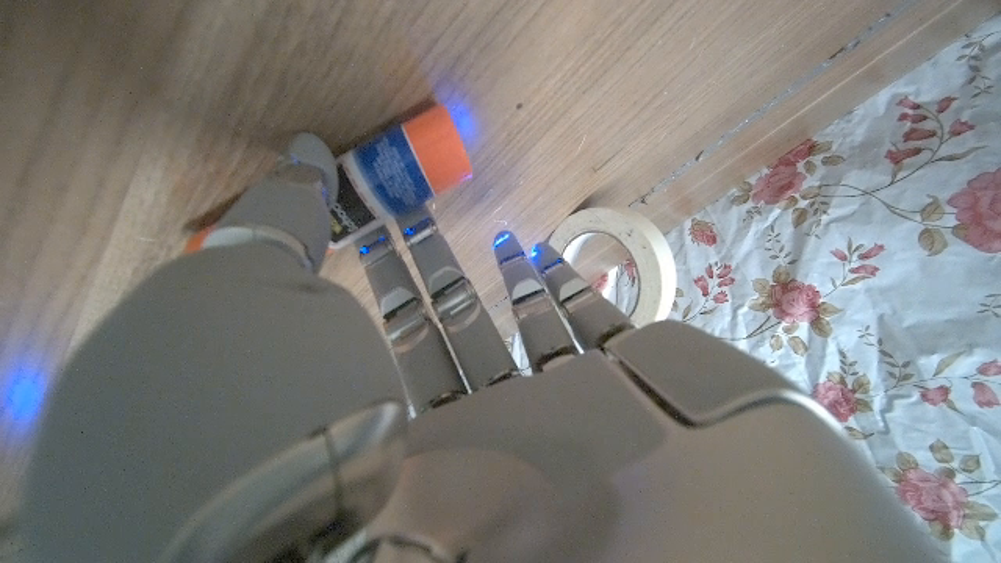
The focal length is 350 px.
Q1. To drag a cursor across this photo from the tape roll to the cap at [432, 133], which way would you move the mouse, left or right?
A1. left

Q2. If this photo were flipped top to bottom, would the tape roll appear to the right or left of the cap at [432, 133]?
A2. right

